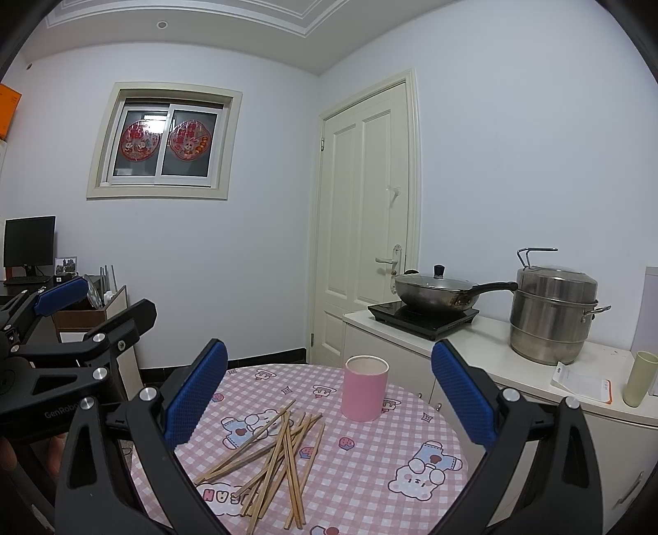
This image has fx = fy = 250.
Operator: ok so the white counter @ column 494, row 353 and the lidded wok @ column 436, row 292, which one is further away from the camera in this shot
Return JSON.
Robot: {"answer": "lidded wok"}
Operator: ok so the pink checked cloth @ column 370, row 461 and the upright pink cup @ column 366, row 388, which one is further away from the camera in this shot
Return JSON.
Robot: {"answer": "upright pink cup"}
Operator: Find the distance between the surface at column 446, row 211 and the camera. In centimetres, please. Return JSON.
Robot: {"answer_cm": 104.4}
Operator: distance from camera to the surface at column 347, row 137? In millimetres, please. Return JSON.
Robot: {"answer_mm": 1598}
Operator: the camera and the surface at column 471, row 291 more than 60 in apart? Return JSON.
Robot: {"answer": false}
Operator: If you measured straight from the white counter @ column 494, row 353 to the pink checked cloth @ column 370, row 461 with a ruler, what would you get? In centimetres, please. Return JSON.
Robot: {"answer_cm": 45.6}
